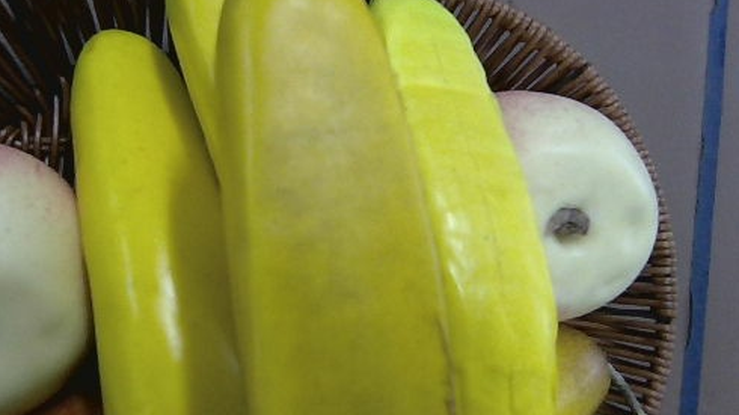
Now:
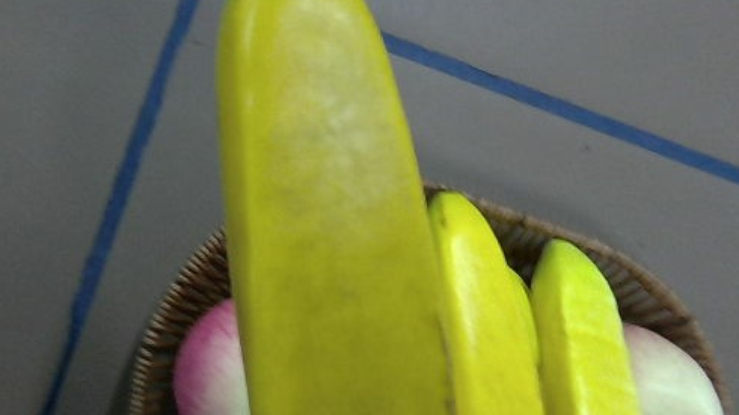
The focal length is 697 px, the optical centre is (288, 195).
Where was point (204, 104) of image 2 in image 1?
out of view
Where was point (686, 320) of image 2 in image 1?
[580, 70]
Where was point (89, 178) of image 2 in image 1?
out of view
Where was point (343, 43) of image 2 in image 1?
moved
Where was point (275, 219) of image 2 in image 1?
moved
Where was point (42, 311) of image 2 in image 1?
out of view
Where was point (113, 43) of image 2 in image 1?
out of view
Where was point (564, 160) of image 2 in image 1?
out of view
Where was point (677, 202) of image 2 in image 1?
out of view
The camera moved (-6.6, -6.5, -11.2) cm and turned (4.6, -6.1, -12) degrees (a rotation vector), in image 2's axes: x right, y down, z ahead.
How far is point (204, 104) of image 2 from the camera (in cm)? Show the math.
Same point in image 1: out of view, so can't triangulate
Estimated depth: about 38.0 cm
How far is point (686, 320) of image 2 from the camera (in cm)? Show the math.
Same point in image 1: (580, 70)
Lens distortion: small
With the camera's turn undone = (580, 70) rotated by (-4.6, 6.1, 12) degrees = (684, 196)
Shift in y = 196 - 320 = -124 px
Pixels from centre = 196 - 195 = 1 px
Depth = (focal length * move down - pixels from centre * move ahead) / shift = (697 * (-6.5) - 1 * (-11.2)) / (-124) = (-4530.5 - (-11.2)) / (-124) = -4519.3 / (-124) = 36.4 cm
